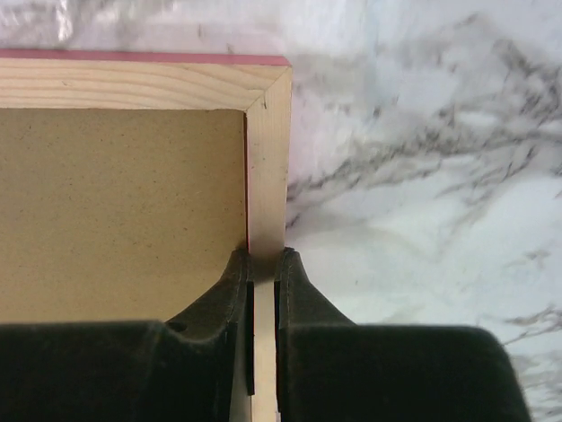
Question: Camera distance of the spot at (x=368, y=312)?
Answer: around 19 cm

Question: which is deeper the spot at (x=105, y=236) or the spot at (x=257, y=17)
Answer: the spot at (x=105, y=236)

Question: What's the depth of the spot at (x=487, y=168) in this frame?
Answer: around 15 cm

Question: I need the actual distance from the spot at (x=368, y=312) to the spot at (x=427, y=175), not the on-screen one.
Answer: around 8 cm

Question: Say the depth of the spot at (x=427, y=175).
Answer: around 15 cm

